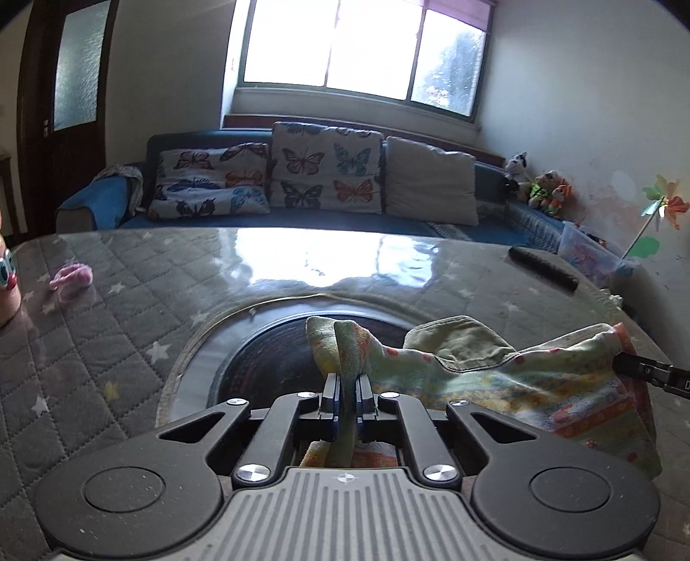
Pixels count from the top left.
Locate a grey quilted table cover and estimate the distance from the camera (cm).
x=108, y=345, 23.9 cm
